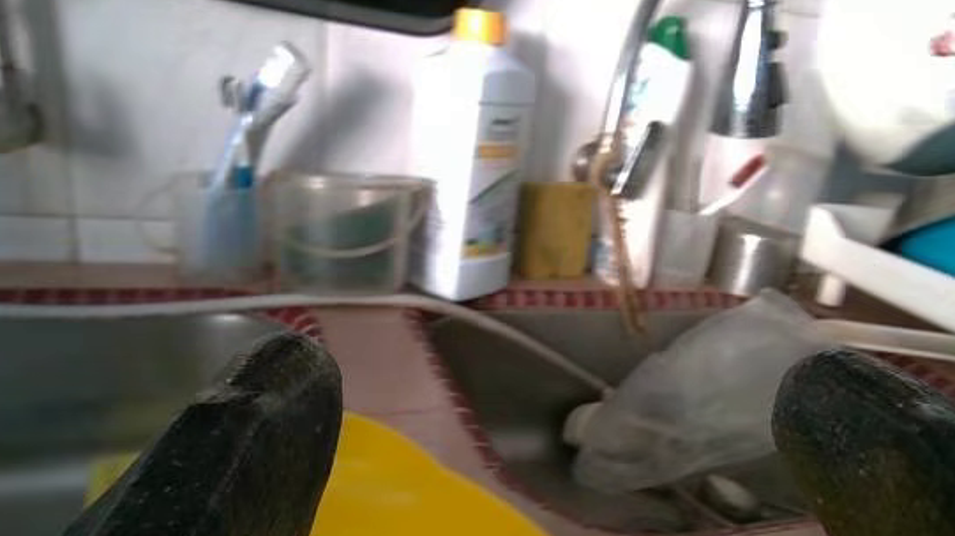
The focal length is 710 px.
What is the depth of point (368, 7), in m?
0.557
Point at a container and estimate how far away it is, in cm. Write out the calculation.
Position in the image: (343, 230)
Endpoints: (270, 231), (411, 237)
Size in the image = √((411 − 270)² + (237 − 231)²) = 141 px
Real size ≈ 10.5 cm
Depth = focal length × real size / size in the image = 710 × 10.5 / 141 = 52.9 cm
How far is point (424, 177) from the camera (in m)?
0.579
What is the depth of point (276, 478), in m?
0.077
